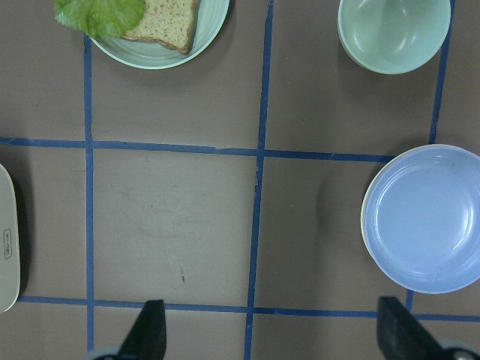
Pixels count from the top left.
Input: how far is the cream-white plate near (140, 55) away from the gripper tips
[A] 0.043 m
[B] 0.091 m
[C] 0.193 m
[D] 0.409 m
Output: D
